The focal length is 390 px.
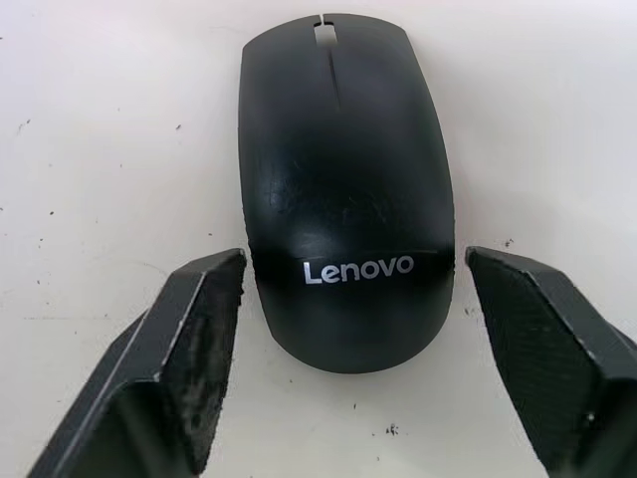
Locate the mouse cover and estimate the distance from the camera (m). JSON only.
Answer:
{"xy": [342, 189], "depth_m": 0.096}

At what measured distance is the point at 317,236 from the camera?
9.4 cm

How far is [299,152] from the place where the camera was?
100 mm

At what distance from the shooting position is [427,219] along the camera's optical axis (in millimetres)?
96

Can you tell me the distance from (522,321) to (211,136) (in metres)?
0.10

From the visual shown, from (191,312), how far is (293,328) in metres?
0.04

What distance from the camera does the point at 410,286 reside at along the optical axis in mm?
93

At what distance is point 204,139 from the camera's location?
0.12 meters

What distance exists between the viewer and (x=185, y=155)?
0.12 metres

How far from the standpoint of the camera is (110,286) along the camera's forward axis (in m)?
0.11

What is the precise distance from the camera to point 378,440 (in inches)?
3.80

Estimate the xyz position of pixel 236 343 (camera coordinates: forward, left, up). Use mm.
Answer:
(104, 22, -29)

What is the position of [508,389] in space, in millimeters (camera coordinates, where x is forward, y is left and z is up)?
(79, -40, -32)

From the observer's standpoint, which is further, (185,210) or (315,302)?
(185,210)

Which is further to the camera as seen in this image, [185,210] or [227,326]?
[185,210]

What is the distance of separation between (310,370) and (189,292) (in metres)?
0.05

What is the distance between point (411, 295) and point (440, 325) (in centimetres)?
1.5
